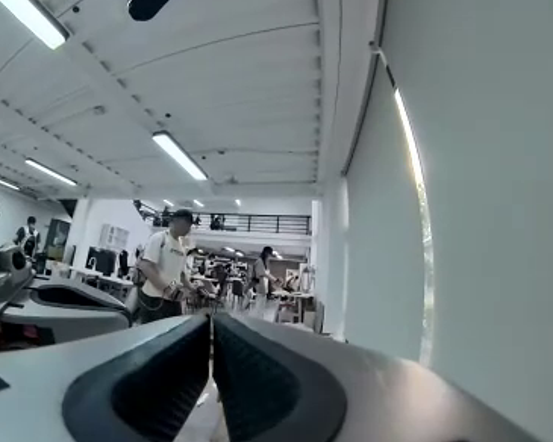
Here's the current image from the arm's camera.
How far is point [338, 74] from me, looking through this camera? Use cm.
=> The camera is 151.2 centimetres from point [338, 74].
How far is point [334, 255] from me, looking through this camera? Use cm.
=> The camera is 256.0 centimetres from point [334, 255].
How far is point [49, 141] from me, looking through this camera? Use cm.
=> The camera is 221.8 centimetres from point [49, 141].
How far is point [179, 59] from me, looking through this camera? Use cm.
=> The camera is 143.8 centimetres from point [179, 59].
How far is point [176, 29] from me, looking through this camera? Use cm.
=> The camera is 117.1 centimetres from point [176, 29].
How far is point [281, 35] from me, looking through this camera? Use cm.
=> The camera is 133.3 centimetres from point [281, 35].
